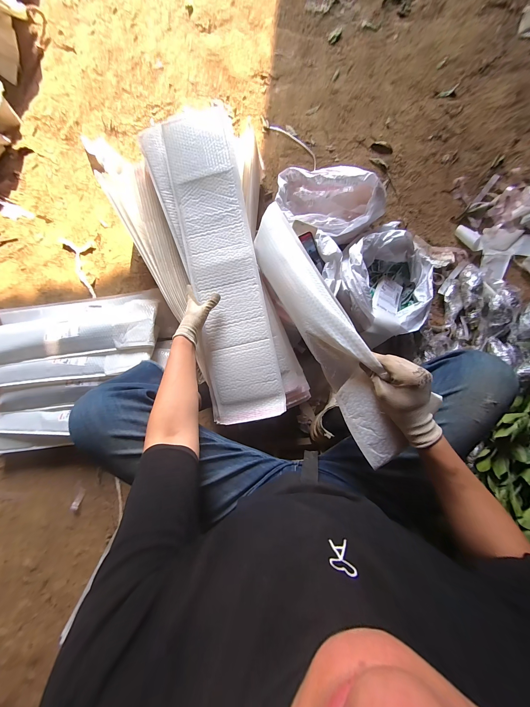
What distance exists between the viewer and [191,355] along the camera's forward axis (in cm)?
51.7

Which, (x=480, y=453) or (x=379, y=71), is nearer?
(x=480, y=453)

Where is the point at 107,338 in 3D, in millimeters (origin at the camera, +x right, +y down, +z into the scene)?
(-511, -49, 786)

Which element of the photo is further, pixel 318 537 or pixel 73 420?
pixel 73 420

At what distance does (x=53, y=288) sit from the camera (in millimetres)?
926

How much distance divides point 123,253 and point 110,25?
892mm

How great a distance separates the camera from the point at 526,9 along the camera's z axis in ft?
2.726

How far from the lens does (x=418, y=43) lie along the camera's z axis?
0.855m

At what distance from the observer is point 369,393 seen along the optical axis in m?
0.396

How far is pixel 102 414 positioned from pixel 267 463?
328 millimetres

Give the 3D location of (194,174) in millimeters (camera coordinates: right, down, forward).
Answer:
(-181, -456, 618)

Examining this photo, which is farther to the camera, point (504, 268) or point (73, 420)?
point (504, 268)

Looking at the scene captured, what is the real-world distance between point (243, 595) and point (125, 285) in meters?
0.994

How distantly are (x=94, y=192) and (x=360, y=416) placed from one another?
1197mm

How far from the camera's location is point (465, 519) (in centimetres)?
33.4

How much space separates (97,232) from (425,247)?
3.914 ft

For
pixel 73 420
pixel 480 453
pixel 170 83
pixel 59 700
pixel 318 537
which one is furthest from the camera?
pixel 170 83

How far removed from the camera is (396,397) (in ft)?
1.173

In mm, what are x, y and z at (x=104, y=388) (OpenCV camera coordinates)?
(-287, 63, 435)

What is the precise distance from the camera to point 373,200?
2.171 ft

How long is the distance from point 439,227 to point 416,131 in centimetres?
35.3

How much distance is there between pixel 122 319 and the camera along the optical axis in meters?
0.801

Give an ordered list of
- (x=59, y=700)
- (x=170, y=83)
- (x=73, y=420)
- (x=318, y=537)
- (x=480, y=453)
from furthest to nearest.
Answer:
(x=170, y=83) > (x=480, y=453) > (x=73, y=420) > (x=318, y=537) > (x=59, y=700)
